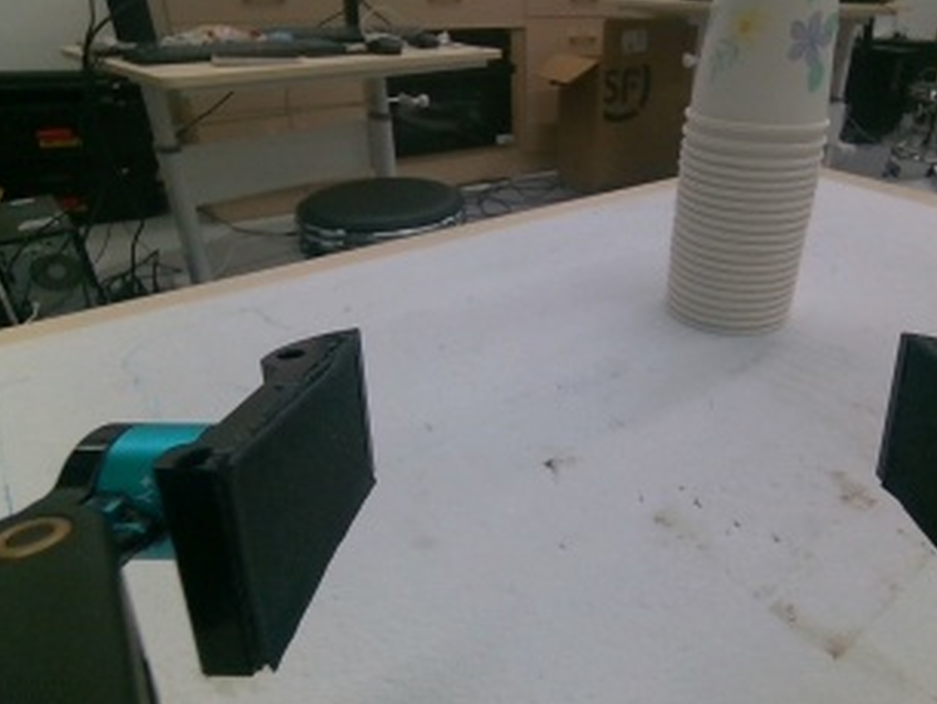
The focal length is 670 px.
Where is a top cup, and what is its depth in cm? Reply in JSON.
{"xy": [763, 78], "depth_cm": 30.4}
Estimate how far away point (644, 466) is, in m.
0.265
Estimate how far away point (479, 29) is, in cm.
258.3
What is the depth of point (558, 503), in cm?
24.6
